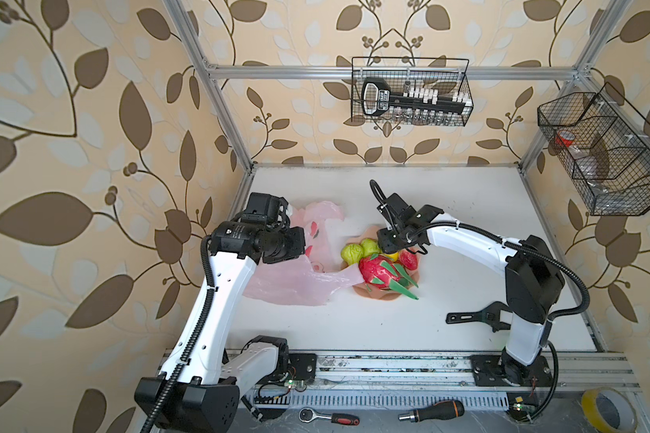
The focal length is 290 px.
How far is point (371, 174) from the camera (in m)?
1.208
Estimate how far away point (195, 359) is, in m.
0.386
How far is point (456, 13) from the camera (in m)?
0.812
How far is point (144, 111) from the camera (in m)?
0.717
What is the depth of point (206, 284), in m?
0.433
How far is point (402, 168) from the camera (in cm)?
123.7
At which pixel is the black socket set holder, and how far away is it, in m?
(421, 105), 0.854 m
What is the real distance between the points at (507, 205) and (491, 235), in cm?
64.5
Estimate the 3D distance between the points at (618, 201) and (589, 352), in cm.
43.4
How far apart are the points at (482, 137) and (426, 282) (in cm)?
62.2
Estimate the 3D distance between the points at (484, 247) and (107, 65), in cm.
85.4
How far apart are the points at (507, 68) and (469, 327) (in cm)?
80.5
